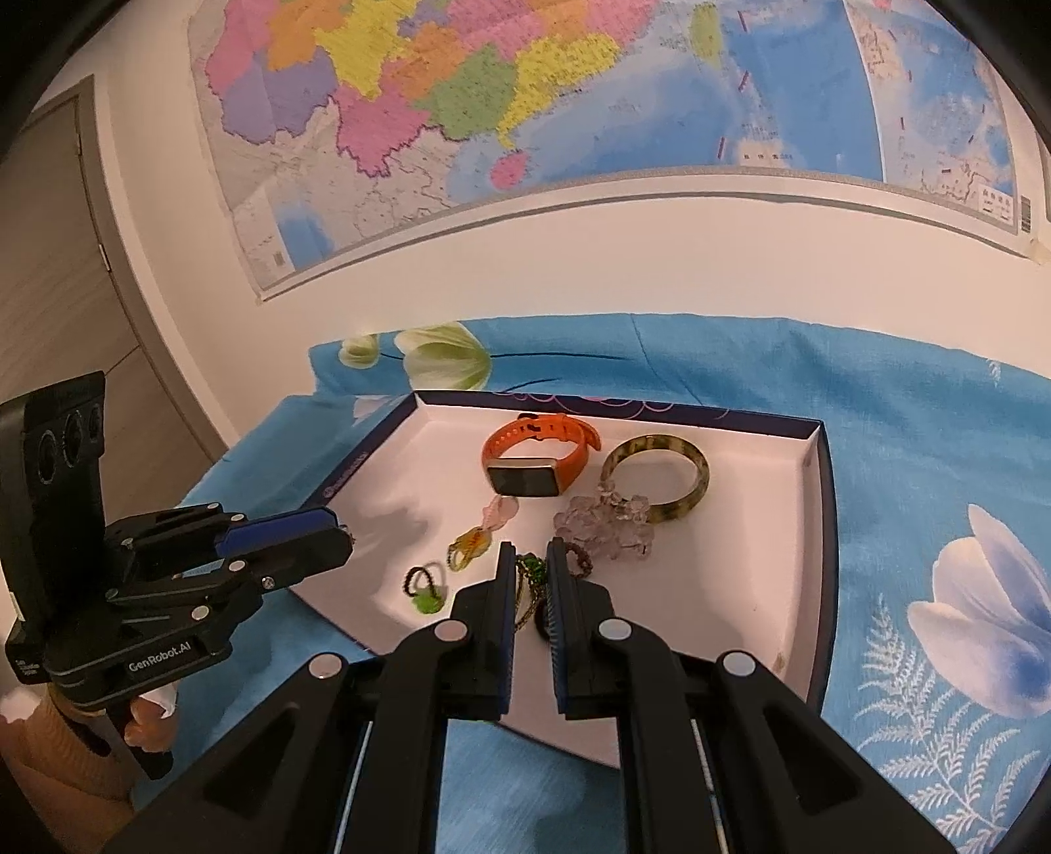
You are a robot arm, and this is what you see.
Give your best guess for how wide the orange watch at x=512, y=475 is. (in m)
About 0.07 m.
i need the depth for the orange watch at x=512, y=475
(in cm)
That's 23 cm.
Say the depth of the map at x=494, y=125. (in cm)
23 cm, roughly.
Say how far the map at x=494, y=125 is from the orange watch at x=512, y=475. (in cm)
Around 26 cm, point to point.
